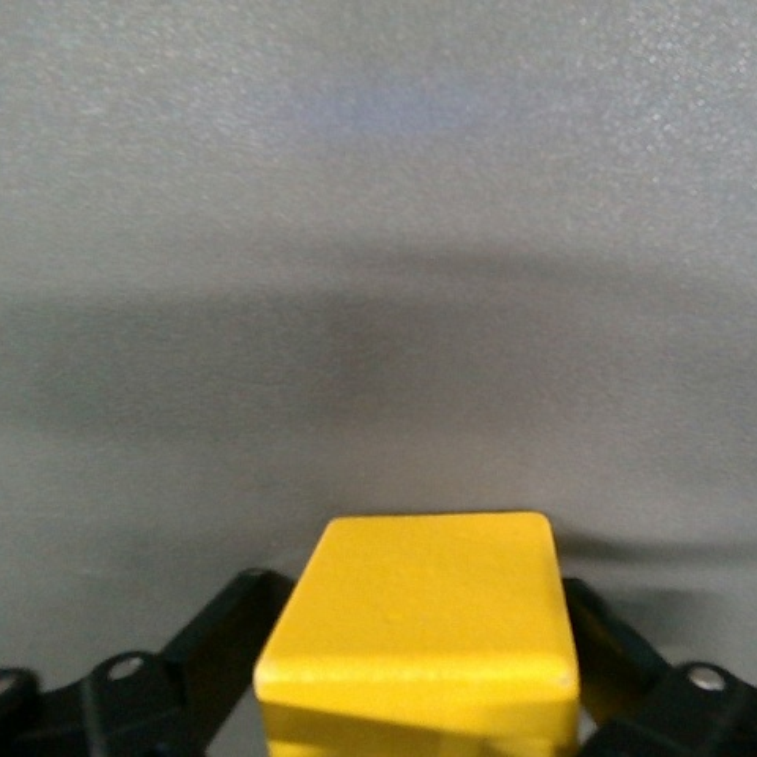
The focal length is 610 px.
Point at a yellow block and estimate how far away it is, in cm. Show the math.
Position in the image: (420, 642)
Edge pixels: (273, 634), (570, 634)
Apparent span = 570 - 273 = 297 px
Actual span: about 5.0 cm
Depth = focal length * actual span / apparent span = 610 * 5.0 / 297 = 10.3 cm
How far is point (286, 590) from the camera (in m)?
0.145
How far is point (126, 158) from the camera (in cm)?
12.3
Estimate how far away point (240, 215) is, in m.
0.124
